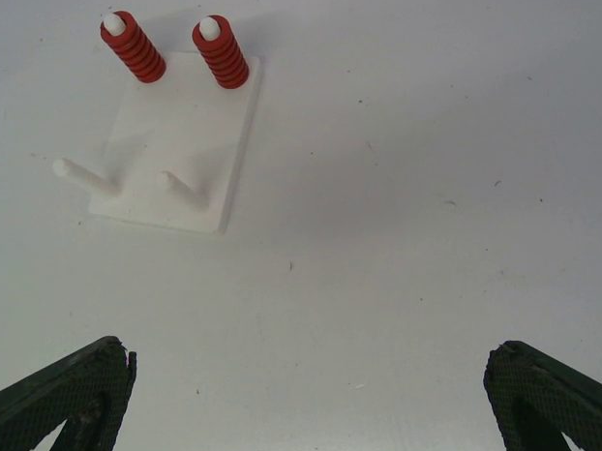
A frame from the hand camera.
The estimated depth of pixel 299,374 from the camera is 10.6 in.
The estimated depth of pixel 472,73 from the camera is 12.2 in.
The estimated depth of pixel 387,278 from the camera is 10.9 in.
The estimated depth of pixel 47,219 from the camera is 13.2 in.
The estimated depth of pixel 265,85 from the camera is 13.3 in.
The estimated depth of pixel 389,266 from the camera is 11.0 in.
